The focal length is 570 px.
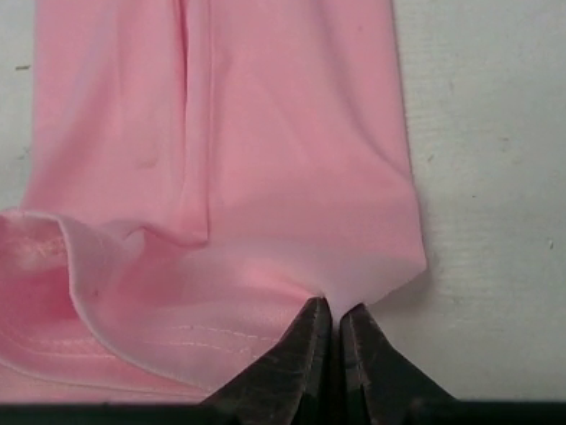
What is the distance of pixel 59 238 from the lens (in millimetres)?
201

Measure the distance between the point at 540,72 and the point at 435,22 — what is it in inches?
2.35

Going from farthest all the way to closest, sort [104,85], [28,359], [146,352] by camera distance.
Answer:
1. [104,85]
2. [28,359]
3. [146,352]

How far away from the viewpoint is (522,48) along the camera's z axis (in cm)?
27.4

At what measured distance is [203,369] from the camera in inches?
6.89

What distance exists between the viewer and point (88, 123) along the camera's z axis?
335 mm

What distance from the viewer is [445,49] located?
0.286 metres

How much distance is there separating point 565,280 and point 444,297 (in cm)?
5.5

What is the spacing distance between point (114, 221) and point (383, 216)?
0.143 meters

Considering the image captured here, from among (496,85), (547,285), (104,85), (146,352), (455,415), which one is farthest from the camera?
(104,85)

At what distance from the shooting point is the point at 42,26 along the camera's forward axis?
36.6 cm

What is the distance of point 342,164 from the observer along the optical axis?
0.281m

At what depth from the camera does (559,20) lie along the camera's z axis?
271mm

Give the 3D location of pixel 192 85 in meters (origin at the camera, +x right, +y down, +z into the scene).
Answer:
(-0.048, -0.068, 0.315)

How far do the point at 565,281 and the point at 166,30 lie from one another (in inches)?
9.88

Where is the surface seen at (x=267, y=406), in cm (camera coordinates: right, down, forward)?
(-0.2, 2.7, 7.7)

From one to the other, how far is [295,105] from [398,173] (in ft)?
0.212

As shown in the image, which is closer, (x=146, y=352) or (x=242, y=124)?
(x=146, y=352)

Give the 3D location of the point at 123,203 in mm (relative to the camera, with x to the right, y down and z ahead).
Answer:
(-86, -4, 316)

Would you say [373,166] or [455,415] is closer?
[455,415]

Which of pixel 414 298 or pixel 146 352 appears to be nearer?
pixel 146 352

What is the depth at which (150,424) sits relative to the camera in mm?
33

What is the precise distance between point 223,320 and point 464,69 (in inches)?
7.17
